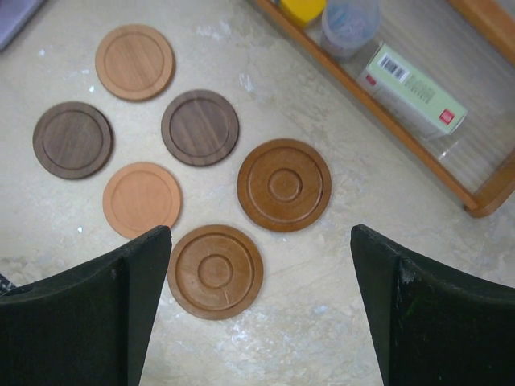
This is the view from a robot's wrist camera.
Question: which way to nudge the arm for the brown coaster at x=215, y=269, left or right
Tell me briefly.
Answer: It's left for the brown coaster at x=215, y=269.

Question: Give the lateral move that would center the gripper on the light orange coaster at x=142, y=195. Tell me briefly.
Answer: Estimate: 5.4 inches left.

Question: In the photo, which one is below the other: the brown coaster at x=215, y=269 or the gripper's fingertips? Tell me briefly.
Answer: The brown coaster at x=215, y=269 appears below the gripper's fingertips in the photo.

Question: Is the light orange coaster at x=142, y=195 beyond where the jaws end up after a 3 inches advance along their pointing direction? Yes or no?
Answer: Yes

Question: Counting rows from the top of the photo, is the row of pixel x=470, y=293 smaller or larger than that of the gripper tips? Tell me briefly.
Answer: The row number is larger for pixel x=470, y=293.

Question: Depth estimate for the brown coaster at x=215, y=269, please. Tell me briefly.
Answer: About 14.4 inches from the camera.

